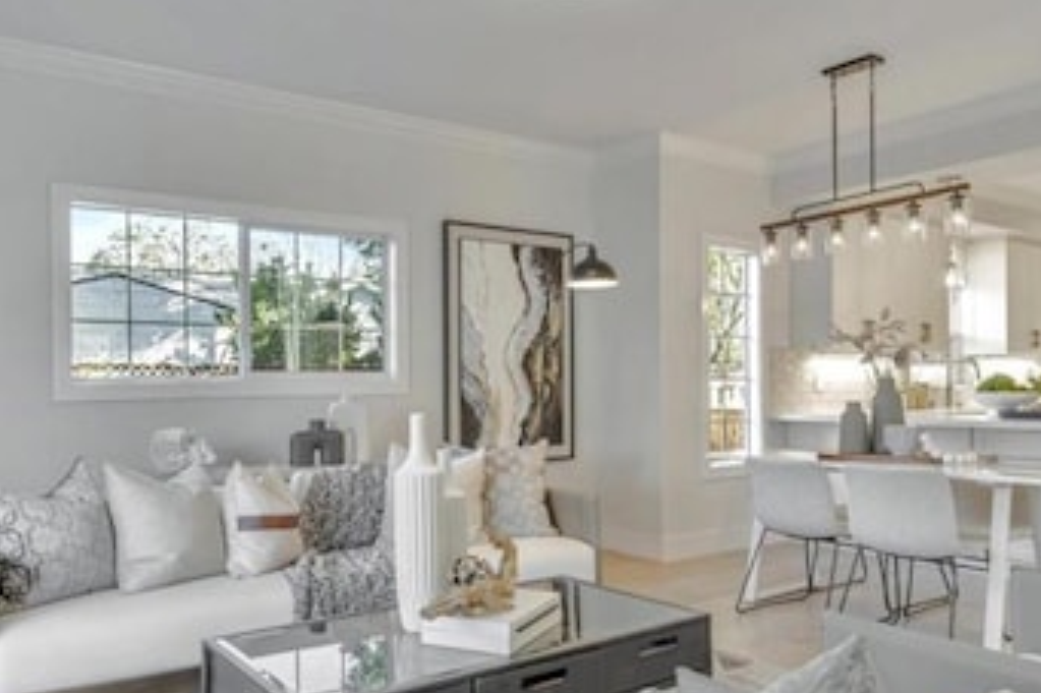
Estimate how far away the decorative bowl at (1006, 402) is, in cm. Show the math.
Edges: (977, 403), (1039, 402)
Actual span ≈ 34.3 cm
Span in pixels = √((1039 − 977)² + (403 − 402)²) = 62 px
Focal length ≈ 870 px
Distance = focal length × actual span ÷ span in pixels = 870 × 34.3 ÷ 62 = 481.3 cm
